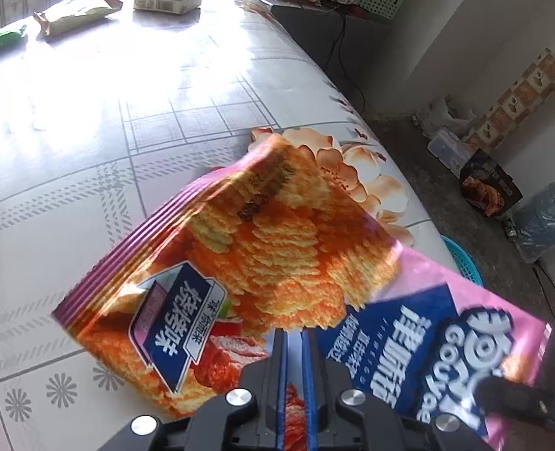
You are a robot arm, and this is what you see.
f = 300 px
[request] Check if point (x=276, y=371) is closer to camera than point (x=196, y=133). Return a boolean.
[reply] True
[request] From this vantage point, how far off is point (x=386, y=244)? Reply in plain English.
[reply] It's roughly 161 millimetres from the lens.
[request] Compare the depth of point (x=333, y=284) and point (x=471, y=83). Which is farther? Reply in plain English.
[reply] That would be point (x=471, y=83).
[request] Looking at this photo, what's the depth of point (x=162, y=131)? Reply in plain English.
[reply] Depth: 178 millimetres.
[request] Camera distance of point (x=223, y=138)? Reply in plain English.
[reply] Roughly 188 millimetres from the viewpoint.
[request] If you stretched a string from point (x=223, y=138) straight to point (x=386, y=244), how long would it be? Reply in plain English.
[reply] That's roughly 120 millimetres.
